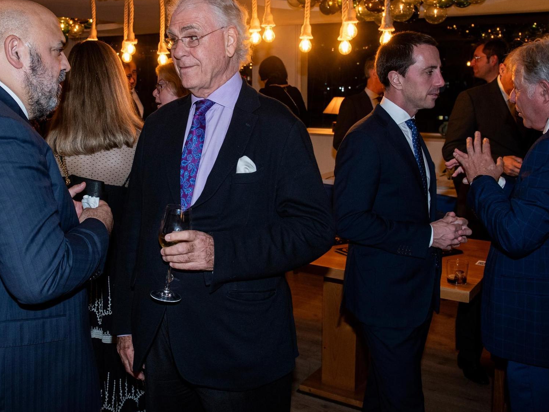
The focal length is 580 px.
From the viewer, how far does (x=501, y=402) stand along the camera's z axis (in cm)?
270

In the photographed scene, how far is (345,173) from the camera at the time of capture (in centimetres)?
228

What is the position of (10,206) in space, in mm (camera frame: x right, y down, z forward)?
(-584, 1, 1246)

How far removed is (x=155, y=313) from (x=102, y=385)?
1166 millimetres

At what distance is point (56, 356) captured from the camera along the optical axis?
4.75 feet

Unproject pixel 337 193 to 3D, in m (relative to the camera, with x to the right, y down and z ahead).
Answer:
(0.25, -0.05, 2.32)

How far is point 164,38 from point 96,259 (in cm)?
421

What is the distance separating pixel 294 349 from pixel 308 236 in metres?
0.37

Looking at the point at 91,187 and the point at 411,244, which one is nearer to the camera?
the point at 91,187

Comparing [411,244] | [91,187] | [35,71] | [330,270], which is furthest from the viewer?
[330,270]

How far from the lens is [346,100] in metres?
5.84

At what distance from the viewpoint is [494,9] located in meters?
7.56

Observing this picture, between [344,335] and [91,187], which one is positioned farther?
[344,335]

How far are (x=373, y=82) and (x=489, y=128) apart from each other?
5.48 feet

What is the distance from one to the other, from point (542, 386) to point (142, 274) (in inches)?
56.5

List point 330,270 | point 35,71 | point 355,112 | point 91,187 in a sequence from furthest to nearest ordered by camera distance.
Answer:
point 355,112 → point 330,270 → point 91,187 → point 35,71

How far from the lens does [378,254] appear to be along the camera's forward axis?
7.57 ft

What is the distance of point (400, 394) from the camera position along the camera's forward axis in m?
2.31

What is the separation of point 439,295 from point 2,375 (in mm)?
1723

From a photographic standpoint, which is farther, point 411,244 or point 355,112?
point 355,112

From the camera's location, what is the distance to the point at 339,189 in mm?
2306

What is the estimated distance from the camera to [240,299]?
167cm

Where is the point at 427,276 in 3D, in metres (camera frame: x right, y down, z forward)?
(0.61, 0.28, 2.33)
